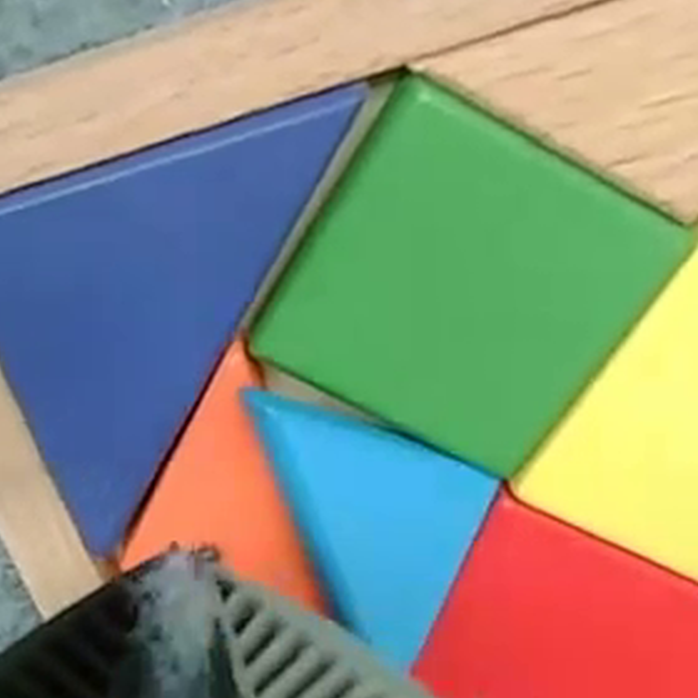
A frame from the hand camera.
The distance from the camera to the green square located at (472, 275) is 12.1 cm.
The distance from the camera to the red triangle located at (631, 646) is 14.7 cm.
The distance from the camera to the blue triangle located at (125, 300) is 12.5 cm.
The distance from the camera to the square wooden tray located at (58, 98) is 11.4 cm.
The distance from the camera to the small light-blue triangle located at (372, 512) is 13.6 cm.
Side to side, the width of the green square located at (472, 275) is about 3.6 cm.
